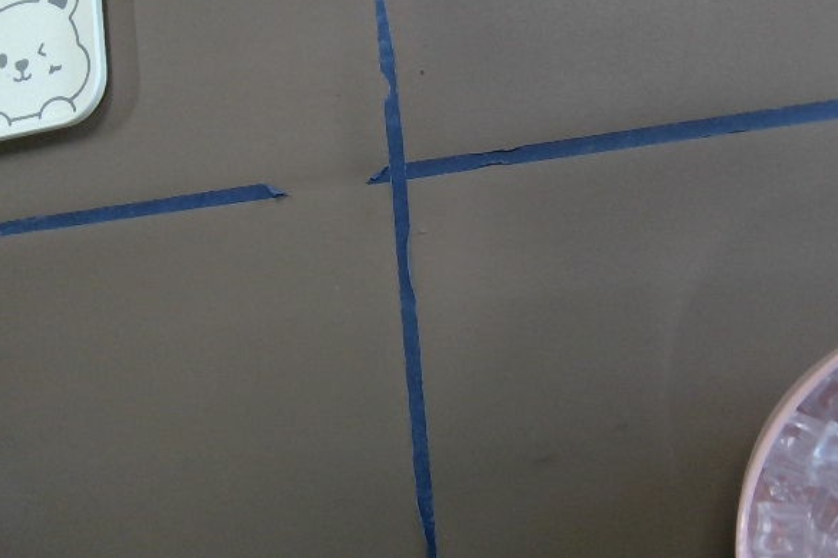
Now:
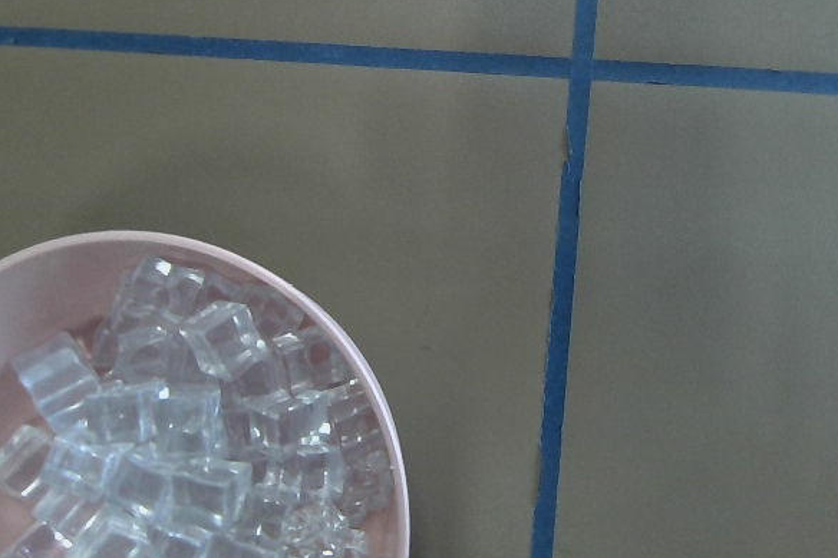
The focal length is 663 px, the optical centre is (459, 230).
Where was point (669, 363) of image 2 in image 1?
out of view
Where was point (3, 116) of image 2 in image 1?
[602, 218]
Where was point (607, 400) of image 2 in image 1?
out of view
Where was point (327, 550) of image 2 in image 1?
out of view
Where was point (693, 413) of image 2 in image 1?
out of view
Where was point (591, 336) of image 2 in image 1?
out of view
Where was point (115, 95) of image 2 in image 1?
[711, 177]
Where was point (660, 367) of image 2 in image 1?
out of view
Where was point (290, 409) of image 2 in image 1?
out of view
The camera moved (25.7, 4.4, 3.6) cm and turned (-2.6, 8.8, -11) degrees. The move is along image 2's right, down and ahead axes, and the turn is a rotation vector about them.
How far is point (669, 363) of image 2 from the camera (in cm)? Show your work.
Same point in image 1: out of view, so can't triangulate
Depth by eye ≈ 30.7 cm
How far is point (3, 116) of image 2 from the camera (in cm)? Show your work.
Same point in image 1: (602, 218)
Lens distortion: small
Corrected for the turn = (602, 218) rotated by (2.6, -8.8, 11) degrees = (501, 206)
Parallax in x = 501 - 3 = 498 px
Pixels from centre = 501 - 459 = 42 px
Depth = (focal length * move right - pixels from centre * move ahead) / parallax = (663 * 25.7 - 42 * 3.6) / 498 = (17039.1 - 151.2) / 498 = 16887.9 / 498 = 33.9 cm
